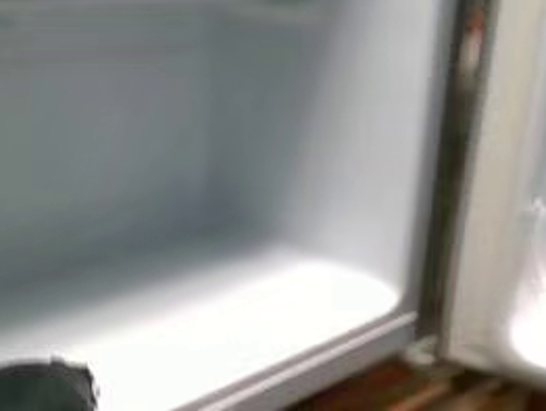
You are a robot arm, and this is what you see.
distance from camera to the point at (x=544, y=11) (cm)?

Approximately 42.4 centimetres.

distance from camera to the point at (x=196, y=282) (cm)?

Approximately 55.2 centimetres.

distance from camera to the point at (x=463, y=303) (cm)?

Approximately 49.5 centimetres.

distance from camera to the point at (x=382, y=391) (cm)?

Approximately 53.0 centimetres.

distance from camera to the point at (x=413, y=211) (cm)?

Approximately 51.9 centimetres.

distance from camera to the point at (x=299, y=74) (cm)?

Approximately 55.5 centimetres.

